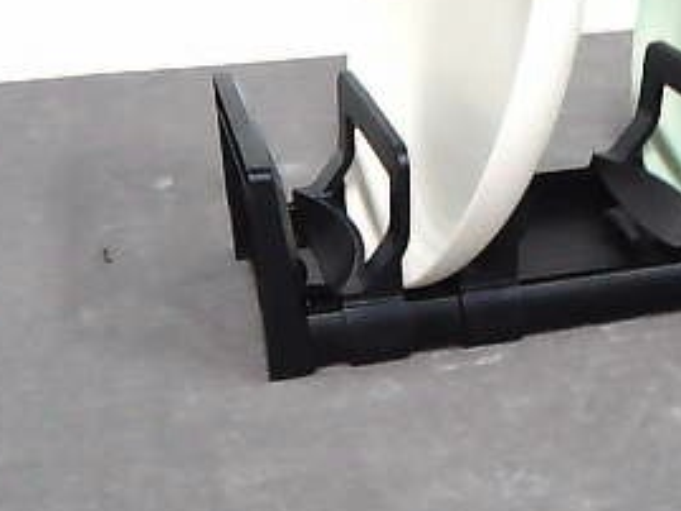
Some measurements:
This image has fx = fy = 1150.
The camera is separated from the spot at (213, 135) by 65.7 cm.
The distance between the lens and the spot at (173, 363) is 43.6 cm.
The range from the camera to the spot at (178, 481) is 36.9 cm.
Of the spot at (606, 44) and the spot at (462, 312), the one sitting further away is the spot at (606, 44).
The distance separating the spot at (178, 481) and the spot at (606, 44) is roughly 53.6 cm.
